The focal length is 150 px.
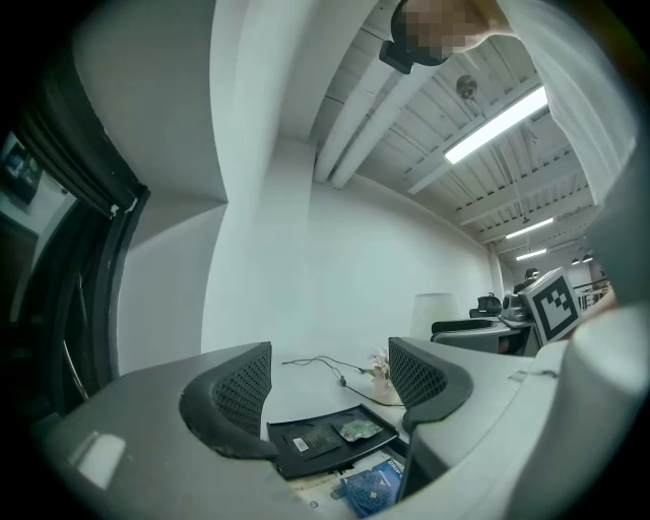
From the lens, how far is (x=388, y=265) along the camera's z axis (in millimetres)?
1569

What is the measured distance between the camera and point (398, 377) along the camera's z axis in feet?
0.25

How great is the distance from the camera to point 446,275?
6.488ft

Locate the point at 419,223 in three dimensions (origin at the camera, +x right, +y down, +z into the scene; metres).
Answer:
(1.340, -0.544, 1.977)

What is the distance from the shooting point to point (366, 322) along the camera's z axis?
132.5 centimetres

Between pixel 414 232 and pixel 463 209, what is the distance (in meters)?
1.75

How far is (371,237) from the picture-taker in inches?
61.77

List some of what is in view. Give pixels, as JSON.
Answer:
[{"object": "blue packet", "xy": [371, 484]}, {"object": "dark packet", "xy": [308, 440]}, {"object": "tray", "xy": [306, 469]}, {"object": "green packet", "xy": [359, 432]}]

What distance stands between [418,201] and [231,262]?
247.8 centimetres

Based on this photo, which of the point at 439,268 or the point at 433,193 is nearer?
the point at 439,268

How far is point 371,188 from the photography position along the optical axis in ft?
5.78

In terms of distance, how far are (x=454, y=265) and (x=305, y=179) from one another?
262.7cm

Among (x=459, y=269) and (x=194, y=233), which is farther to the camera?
(x=459, y=269)

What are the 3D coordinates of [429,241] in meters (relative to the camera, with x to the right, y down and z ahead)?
(1.480, -0.297, 1.971)

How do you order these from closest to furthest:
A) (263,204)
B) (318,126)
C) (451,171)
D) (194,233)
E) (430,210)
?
1. (194,233)
2. (263,204)
3. (318,126)
4. (451,171)
5. (430,210)

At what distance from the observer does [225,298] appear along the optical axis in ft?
1.64

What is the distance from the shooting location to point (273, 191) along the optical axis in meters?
1.06

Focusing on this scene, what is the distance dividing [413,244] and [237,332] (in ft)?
6.72
